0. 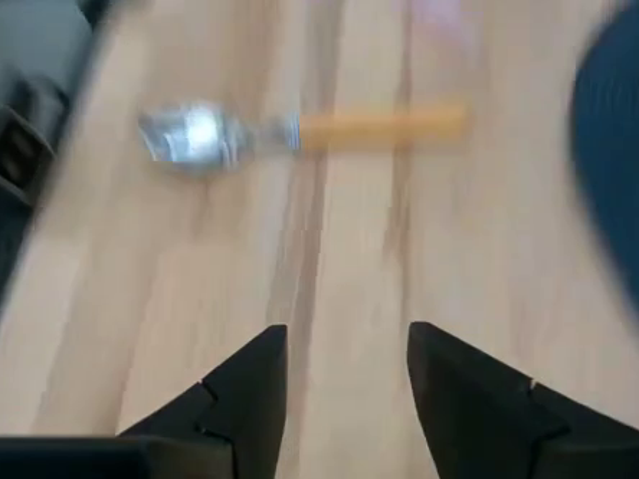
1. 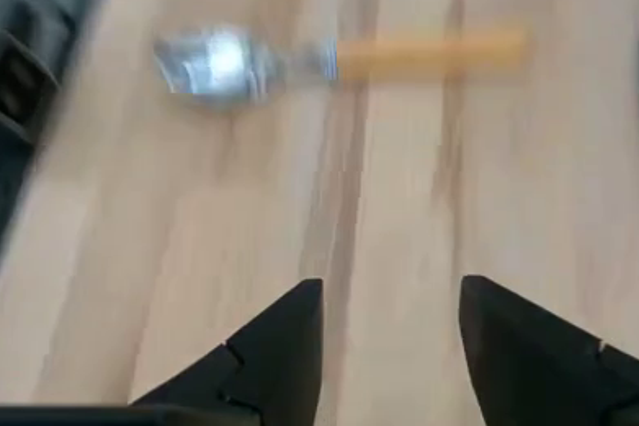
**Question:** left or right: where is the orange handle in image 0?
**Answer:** Right

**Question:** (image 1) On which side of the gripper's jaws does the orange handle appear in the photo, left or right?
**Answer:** Right

